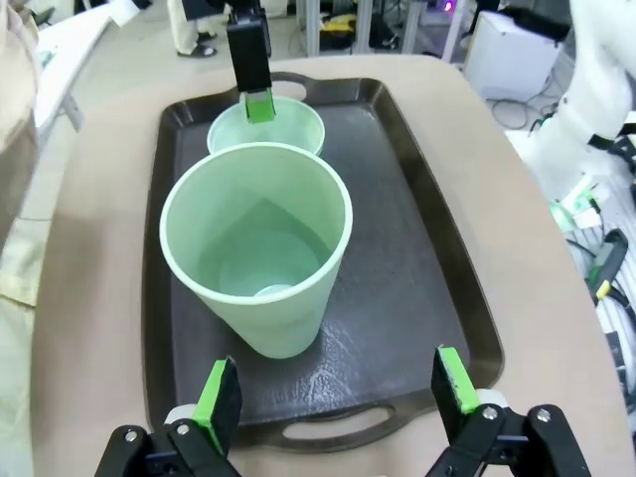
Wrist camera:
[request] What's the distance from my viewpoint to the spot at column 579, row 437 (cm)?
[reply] 24.2 centimeters.
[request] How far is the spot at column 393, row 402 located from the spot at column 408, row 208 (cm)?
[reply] Straight line: 19.3 centimeters.
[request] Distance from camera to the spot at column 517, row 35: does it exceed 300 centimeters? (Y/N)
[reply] N.
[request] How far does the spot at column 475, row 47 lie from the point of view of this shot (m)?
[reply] About 1.767 meters.
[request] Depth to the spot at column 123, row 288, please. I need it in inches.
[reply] It's about 12.3 inches away.
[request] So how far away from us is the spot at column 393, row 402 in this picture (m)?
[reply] Approximately 0.262 meters.
